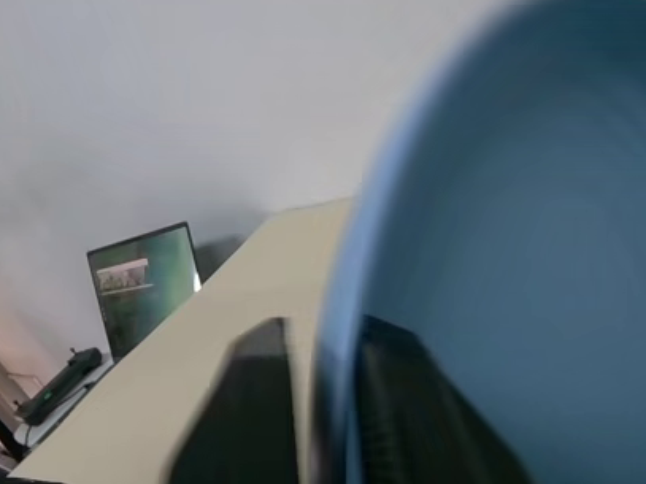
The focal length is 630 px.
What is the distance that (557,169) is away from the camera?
5.83 inches

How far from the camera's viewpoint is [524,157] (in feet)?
0.461

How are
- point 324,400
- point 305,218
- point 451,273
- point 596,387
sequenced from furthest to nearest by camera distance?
1. point 305,218
2. point 596,387
3. point 451,273
4. point 324,400

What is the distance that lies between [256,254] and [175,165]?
0.710ft

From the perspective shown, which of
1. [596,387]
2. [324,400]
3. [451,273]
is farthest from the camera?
[596,387]

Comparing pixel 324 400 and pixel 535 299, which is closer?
pixel 324 400

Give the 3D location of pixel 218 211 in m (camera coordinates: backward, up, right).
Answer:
(-0.897, 0.043, -0.151)

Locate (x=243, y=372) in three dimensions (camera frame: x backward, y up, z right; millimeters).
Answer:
(-78, -16, -10)

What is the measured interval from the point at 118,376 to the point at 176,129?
357 mm

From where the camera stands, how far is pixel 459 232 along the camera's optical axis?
0.128 metres

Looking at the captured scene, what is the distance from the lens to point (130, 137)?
0.891m

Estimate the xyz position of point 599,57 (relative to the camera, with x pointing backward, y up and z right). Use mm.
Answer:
(-147, 40, 60)

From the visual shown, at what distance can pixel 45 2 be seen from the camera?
0.822 meters

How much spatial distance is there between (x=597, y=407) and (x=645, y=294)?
33mm

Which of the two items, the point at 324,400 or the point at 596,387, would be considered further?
the point at 596,387

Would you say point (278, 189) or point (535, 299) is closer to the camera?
point (535, 299)

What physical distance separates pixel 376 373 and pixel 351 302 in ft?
0.040

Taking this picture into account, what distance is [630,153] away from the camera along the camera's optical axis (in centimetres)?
16.1

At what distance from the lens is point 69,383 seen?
1.015 m

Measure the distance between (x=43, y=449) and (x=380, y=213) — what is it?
59.8cm

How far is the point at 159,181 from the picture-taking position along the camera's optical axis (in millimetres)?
918

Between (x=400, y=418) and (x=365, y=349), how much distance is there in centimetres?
1.2

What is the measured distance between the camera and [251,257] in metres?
0.755
